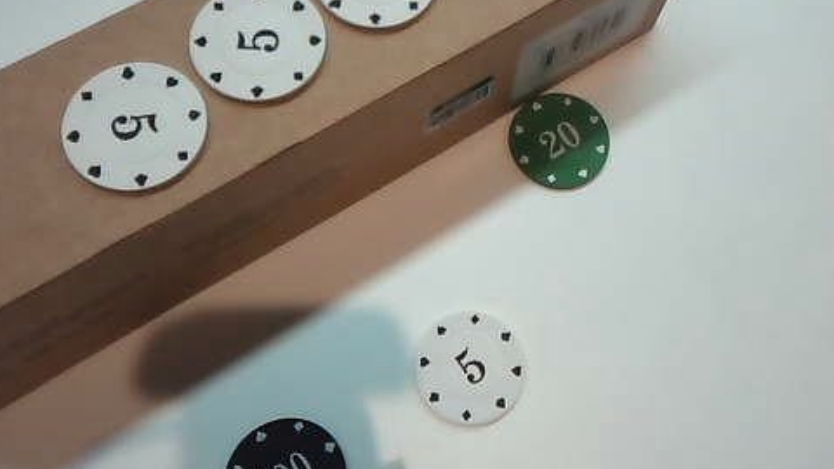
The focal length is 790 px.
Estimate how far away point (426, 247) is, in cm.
28.5
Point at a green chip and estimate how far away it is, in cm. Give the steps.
Pixel: (562, 141)
Edge pixels: (508, 141), (608, 141)
Apparent span = 608 - 508 = 100 px
Physical span ≈ 3.9 cm
Distance = focal length × physical span / apparent span = 790 × 3.9 / 100 = 30.8 cm
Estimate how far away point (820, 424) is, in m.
0.276
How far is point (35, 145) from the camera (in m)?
0.217
